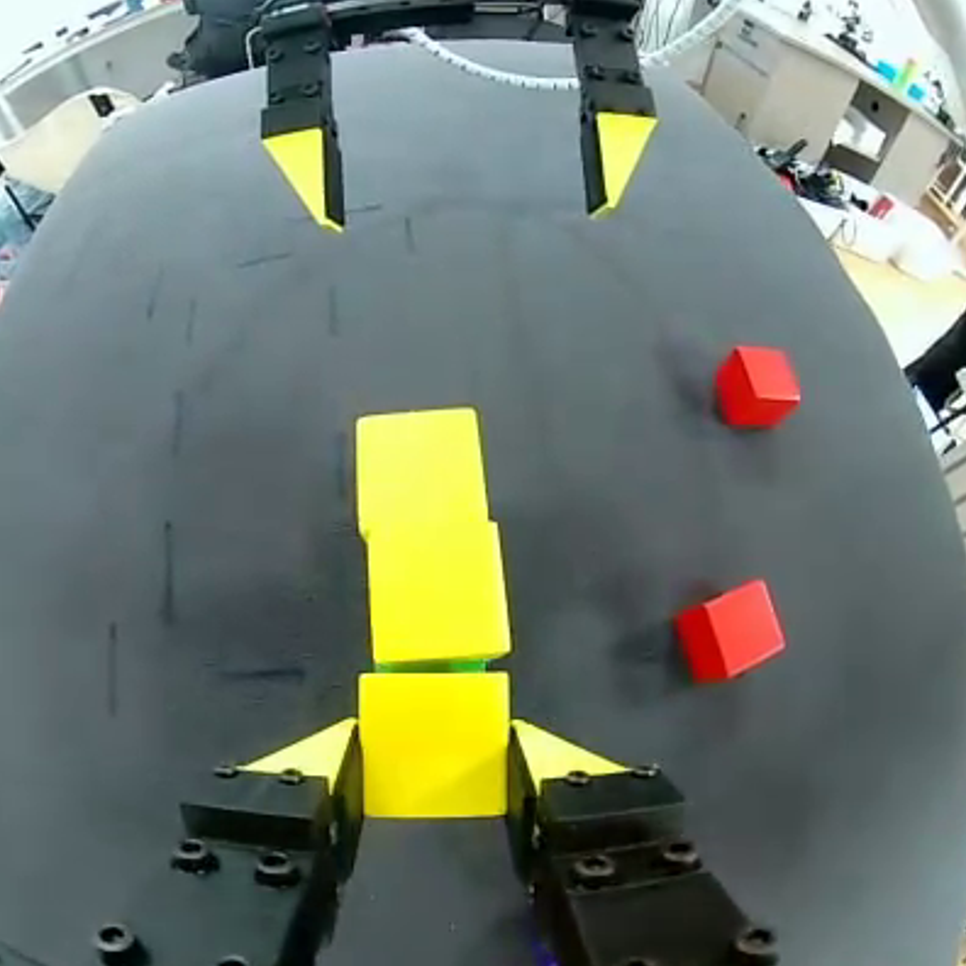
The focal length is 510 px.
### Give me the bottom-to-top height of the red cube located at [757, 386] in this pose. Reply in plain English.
In this pose, the height of the red cube located at [757, 386] is 3.1 centimeters.

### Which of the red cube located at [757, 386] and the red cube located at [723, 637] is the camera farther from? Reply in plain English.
Of the red cube located at [757, 386] and the red cube located at [723, 637], the one with the larger depth is the red cube located at [757, 386].

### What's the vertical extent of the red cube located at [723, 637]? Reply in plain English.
The red cube located at [723, 637] rises 2.9 centimeters from the tabletop.

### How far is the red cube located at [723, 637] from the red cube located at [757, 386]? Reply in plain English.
The red cube located at [723, 637] and the red cube located at [757, 386] are 11.8 centimeters apart.

